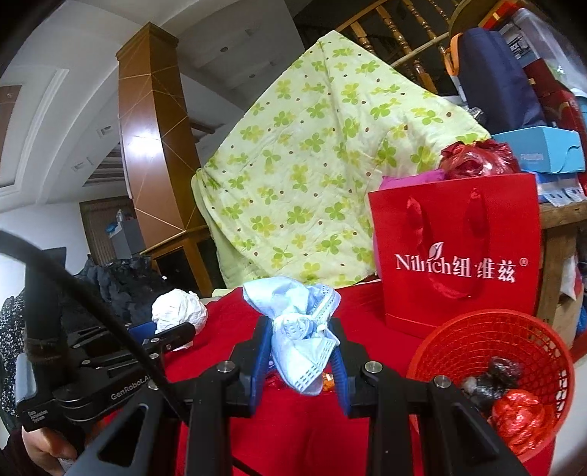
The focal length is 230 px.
**I need to know: is the surface at <316, 322> nearer the camera than the surface at <479, 370> is? Return a boolean.**
true

**How much more distant than the surface at <311, 380> is the surface at <466, 172>? Report lengths in m. Number only.**
0.279

**Does the camera see the surface at <203, 318> from a shorter distance than the surface at <129, 229>? Return a boolean.**
true

**Between the surface at <479, 370> and the surface at <466, 172>, what's the distance? Report lengths in m. Number only.**
0.383

**In this image, is the surface at <175, 295> over 0.4 m away from the camera? Return a boolean.**
false

**Based on this photo, what's the distance between the surface at <175, 295> and the surface at <129, 229>? Report lengths in m. Number only.**
4.393

